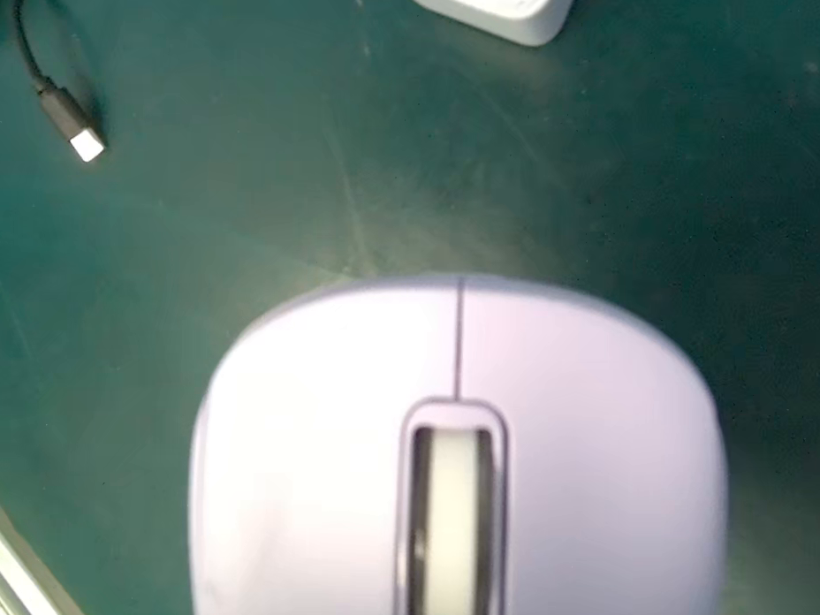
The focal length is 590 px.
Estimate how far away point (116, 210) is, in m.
0.192
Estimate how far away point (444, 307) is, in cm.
6.4
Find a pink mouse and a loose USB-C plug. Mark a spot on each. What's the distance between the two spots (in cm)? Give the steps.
Pink mouse: at (595, 536), depth: about 6.0 cm
Loose USB-C plug: at (87, 144), depth: about 19.0 cm
Difference across the image: about 14.4 cm
Depth difference = 19.0 - 6.0 = 13.0 cm
Straight-line distance = sqrt(difference across the image^2 + depth difference^2) = sqrt(14.4^2 + 13.0^2) = 19.4 cm
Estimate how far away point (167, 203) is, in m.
0.185
